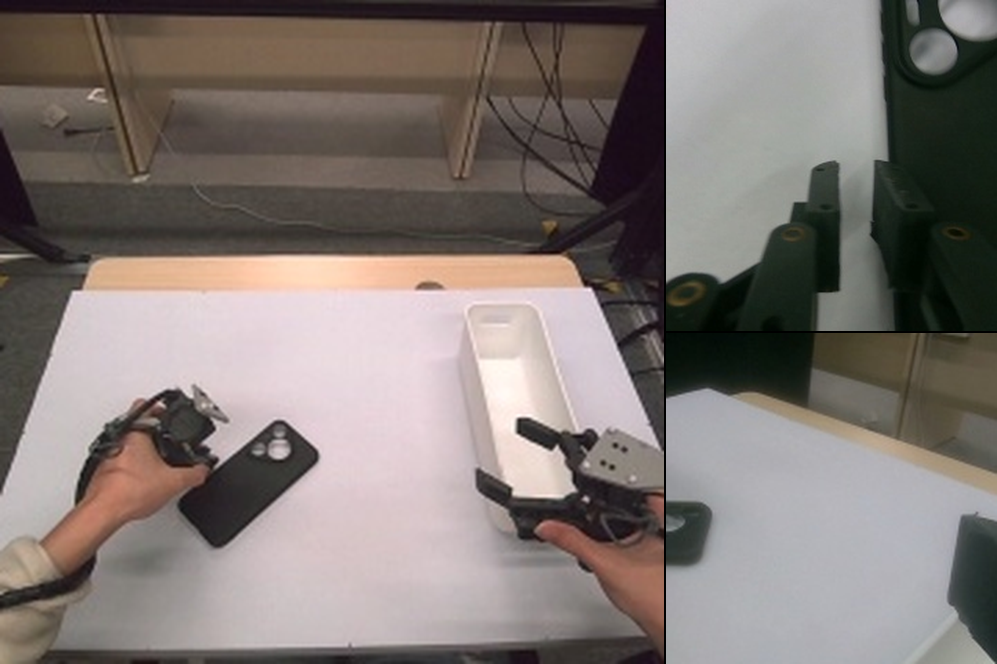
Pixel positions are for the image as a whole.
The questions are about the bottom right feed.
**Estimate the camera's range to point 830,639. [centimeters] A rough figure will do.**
26

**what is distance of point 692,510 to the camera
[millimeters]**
356

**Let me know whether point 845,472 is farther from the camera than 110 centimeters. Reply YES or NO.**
NO

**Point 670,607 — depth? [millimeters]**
270

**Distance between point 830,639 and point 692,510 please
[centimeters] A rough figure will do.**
17

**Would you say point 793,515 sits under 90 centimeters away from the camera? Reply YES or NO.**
YES

